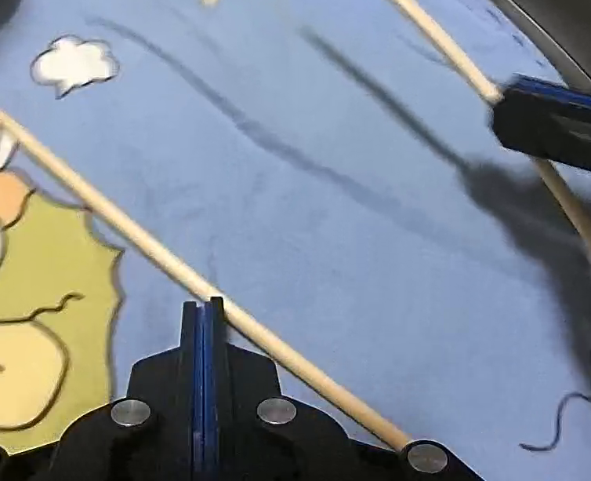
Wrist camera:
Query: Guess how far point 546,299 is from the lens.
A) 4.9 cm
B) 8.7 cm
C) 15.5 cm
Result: C)
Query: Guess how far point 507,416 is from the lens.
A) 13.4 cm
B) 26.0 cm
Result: A)
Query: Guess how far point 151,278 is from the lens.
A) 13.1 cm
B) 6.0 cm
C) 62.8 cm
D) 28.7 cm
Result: A)
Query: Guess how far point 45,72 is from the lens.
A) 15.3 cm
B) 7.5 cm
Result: A)
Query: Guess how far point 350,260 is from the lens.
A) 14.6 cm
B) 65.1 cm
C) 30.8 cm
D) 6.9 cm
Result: A)
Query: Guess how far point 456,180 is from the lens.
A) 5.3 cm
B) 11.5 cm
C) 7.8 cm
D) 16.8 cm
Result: D)
